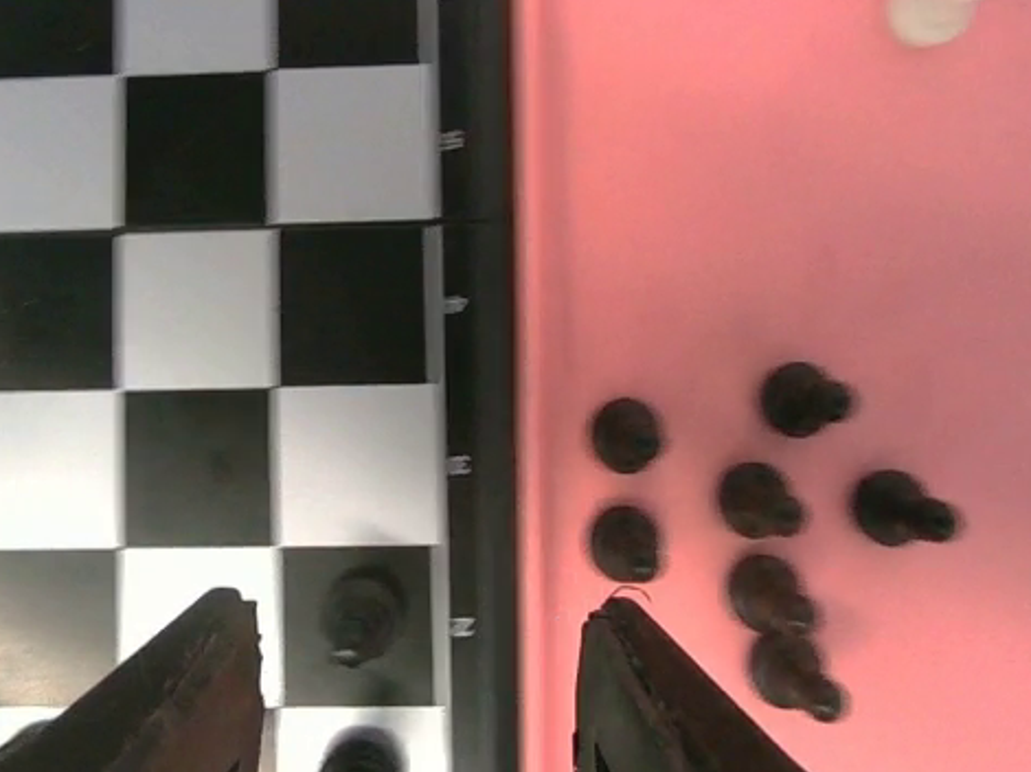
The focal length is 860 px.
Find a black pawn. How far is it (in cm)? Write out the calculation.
Position in the image: (893, 509)
Edge pixels: (852, 507), (953, 507)
Size in the image = 953 - 852 = 101 px
Actual size ≈ 2.0 cm
Distance from the camera = focal length × actual size / size in the image = 860 × 2.0 / 101 = 17.0 cm
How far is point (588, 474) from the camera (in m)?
0.181
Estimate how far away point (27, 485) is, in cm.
17.2
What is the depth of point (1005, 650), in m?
0.176
